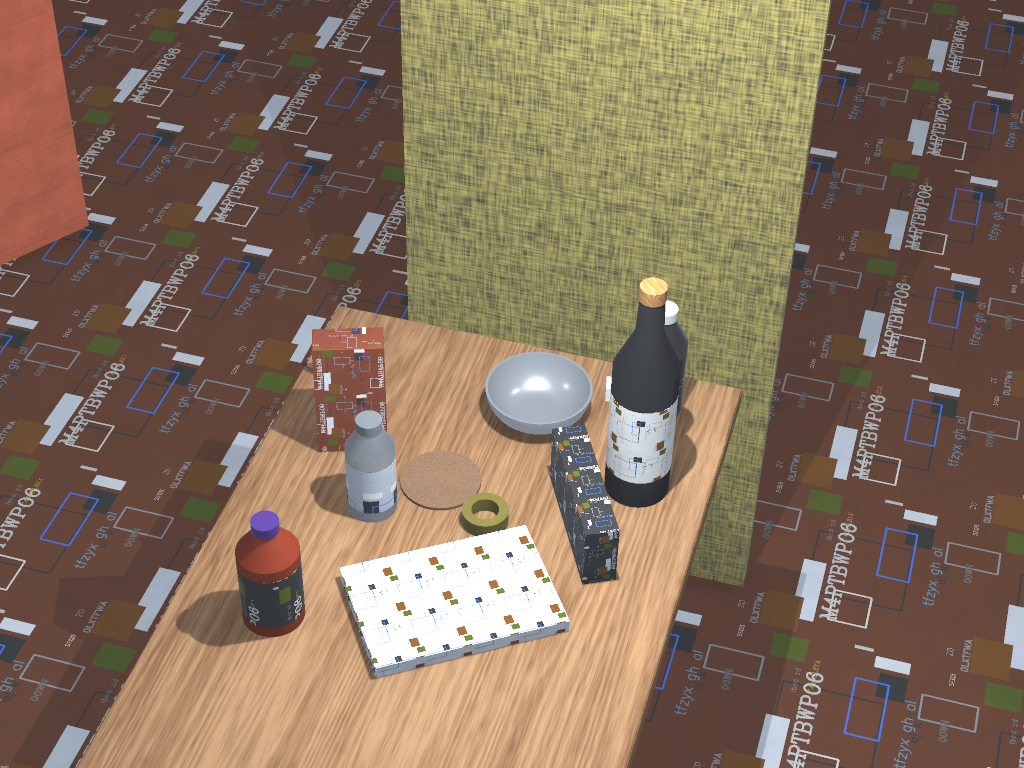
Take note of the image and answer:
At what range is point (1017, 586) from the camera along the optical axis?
304.4cm

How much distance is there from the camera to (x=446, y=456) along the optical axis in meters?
2.262

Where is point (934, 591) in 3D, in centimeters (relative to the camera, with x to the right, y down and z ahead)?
(67.3, 33.1, 303.3)

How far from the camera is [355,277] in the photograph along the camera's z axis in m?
3.591

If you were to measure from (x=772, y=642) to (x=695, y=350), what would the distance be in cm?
51.5

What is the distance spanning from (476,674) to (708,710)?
0.907m

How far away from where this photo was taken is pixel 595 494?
2111 mm

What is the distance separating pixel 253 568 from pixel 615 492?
45.3cm

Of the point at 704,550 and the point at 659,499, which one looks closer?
the point at 659,499

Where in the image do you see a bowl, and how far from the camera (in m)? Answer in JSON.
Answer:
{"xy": [538, 392], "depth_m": 2.347}

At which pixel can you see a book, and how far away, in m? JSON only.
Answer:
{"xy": [452, 600], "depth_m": 2.078}

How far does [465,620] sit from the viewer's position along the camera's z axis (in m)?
2.057

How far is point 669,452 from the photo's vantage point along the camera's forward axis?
7.137 feet

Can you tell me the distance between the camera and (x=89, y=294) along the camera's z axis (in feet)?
11.616

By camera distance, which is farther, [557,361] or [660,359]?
[557,361]

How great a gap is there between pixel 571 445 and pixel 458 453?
0.164m

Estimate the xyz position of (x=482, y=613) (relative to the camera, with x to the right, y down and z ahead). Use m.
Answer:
(-0.032, 0.249, 2.065)

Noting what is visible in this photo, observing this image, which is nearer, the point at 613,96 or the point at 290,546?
the point at 290,546

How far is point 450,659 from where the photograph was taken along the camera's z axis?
203.8 centimetres
